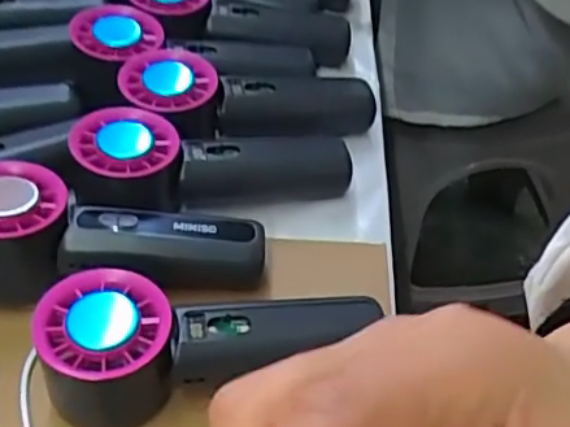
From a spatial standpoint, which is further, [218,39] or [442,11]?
[442,11]

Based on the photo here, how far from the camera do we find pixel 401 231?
105.9 centimetres

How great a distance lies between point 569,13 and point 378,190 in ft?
1.37

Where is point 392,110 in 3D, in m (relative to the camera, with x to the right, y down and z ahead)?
(0.126, -0.120, 0.877)

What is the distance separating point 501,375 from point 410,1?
674mm

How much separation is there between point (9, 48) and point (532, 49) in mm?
540

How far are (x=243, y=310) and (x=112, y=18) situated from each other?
0.23 metres

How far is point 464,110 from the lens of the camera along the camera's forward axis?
85.4 centimetres

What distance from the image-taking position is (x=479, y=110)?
0.85m

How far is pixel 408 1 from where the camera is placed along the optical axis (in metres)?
0.77

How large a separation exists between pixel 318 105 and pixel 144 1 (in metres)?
0.13

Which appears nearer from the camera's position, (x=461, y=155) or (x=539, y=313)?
(x=539, y=313)

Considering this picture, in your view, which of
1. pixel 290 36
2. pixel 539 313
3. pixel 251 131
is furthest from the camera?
pixel 290 36

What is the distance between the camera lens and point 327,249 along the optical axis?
43.3 cm

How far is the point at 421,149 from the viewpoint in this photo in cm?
93.5

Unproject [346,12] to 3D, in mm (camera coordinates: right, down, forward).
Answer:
(48, -159, 594)

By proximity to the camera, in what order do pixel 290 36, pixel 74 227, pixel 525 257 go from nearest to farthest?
pixel 74 227 < pixel 290 36 < pixel 525 257

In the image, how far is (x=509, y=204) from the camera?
151.2 cm

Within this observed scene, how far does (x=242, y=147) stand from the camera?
16.90 inches

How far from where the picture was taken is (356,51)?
0.55 m

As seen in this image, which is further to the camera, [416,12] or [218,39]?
[416,12]

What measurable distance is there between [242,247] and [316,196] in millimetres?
78

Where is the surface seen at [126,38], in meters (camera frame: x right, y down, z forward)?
(-0.099, -0.109, 0.470)
